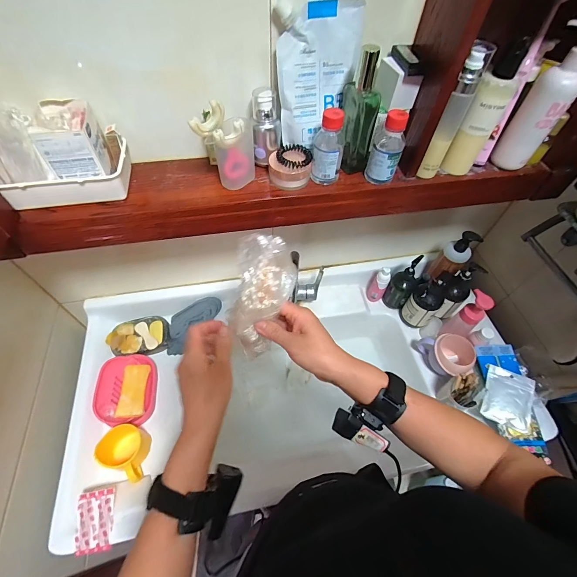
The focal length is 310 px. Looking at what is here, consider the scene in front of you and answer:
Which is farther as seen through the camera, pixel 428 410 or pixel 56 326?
pixel 56 326

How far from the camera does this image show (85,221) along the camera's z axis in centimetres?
42.7

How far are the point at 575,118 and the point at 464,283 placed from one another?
1.164ft

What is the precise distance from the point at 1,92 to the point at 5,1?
3.80 inches

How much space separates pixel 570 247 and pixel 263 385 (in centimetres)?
75.8

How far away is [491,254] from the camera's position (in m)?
0.851

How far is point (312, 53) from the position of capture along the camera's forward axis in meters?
0.410

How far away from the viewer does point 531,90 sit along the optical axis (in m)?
0.451

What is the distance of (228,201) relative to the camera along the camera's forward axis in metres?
0.462

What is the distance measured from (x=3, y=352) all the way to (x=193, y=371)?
53.1 centimetres

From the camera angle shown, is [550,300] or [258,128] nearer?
[258,128]

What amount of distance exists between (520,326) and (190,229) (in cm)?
85.8

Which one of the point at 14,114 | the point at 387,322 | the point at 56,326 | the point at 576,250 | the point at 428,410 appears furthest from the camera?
the point at 387,322

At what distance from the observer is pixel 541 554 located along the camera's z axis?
312 millimetres

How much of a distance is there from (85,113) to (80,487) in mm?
643

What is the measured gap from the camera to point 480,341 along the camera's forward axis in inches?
29.49

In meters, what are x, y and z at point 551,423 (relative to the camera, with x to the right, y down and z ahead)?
(0.576, 0.296, 0.673)

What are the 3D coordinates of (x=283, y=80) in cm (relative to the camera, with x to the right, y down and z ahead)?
(-0.6, -28.3, 41.9)

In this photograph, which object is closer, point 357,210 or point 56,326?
point 357,210

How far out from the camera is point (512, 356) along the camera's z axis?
2.331 feet

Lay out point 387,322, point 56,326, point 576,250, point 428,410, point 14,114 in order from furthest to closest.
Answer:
point 387,322, point 56,326, point 576,250, point 14,114, point 428,410

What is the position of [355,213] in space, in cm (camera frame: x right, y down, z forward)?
(11.4, -12.7, 51.9)

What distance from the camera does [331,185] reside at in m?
0.486
